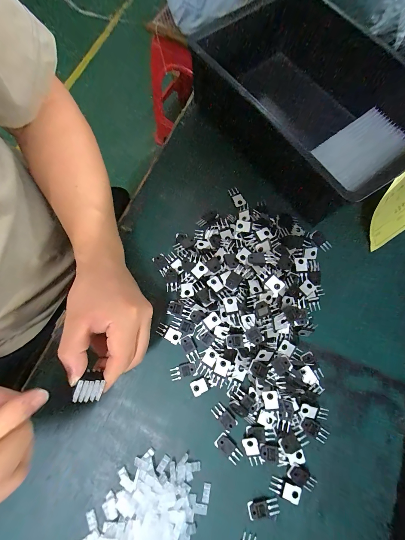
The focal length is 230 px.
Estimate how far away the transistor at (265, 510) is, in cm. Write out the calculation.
Opposite edges: (247, 508), (279, 508)
True span ~ 3.3 cm
Span in pixels = 279 - 247 = 32 px
Depth = focal length * true span / span in pixels = 230 * 3.3 / 32 = 23.7 cm
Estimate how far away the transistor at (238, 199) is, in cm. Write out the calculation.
Opposite edges: (231, 188), (243, 208)
True span ~ 3.2 cm
Span in pixels = sqrt((243 - 231)**2 + (208 - 188)**2) = 23 px
Depth = focal length * true span / span in pixels = 230 * 3.2 / 23 = 32.0 cm
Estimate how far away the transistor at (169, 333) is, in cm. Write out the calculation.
Opposite edges: (156, 329), (181, 337)
True span ~ 3.1 cm
Span in pixels = sqrt((181 - 156)**2 + (337 - 329)**2) = 26 px
Depth = focal length * true span / span in pixels = 230 * 3.1 / 26 = 27.4 cm
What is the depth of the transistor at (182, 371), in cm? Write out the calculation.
Opposite edges: (170, 375), (195, 367)
True span ~ 3.1 cm
Span in pixels = sqrt((195 - 170)**2 + (375 - 367)**2) = 26 px
Depth = focal length * true span / span in pixels = 230 * 3.1 / 26 = 27.4 cm
